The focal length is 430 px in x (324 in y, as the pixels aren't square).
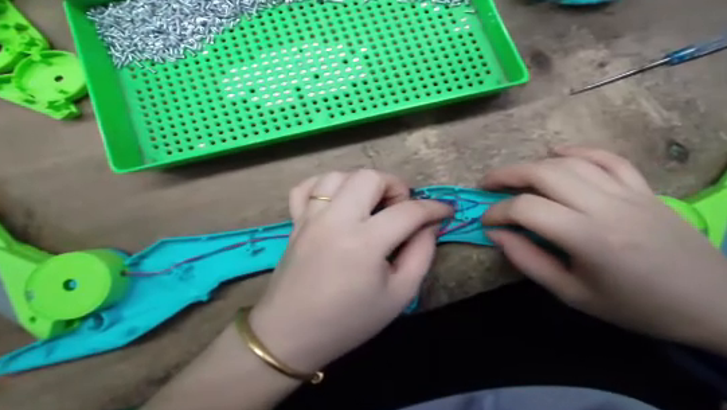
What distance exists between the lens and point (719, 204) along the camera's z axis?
0.780 ft

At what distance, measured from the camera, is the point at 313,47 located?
10.11 inches

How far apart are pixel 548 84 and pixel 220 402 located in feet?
0.938

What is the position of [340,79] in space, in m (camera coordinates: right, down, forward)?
(-0.015, -0.103, 0.259)

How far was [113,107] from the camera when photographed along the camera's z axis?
25.8 cm

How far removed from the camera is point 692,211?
239 mm

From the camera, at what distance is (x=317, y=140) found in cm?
27.7

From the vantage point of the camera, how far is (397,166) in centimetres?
27.3

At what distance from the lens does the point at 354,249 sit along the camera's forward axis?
0.669ft

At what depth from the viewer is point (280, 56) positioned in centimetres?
26.0

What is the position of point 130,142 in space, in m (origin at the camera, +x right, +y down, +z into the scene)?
(-0.140, -0.051, 0.266)

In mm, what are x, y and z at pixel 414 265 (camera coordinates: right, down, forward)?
(27, 39, 236)

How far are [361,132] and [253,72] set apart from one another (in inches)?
3.32

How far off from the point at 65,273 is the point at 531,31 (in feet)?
1.121

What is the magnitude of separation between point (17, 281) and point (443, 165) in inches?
10.18

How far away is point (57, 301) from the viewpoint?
0.895 ft
